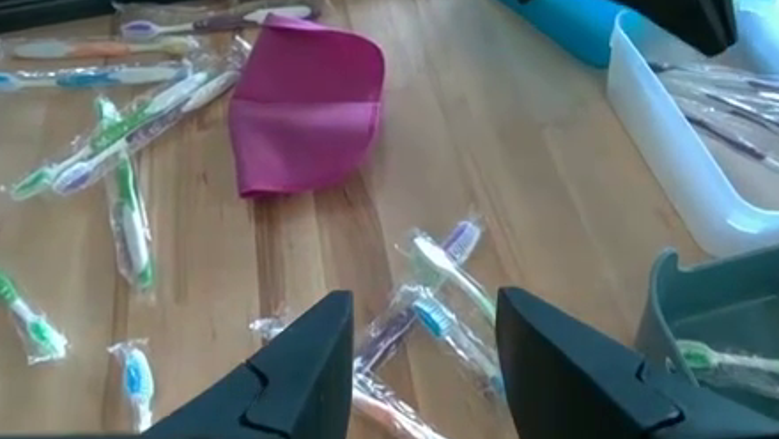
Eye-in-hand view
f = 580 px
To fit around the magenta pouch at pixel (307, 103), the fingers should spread 11.9 cm.
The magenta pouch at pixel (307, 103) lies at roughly 44.8 cm from the camera.
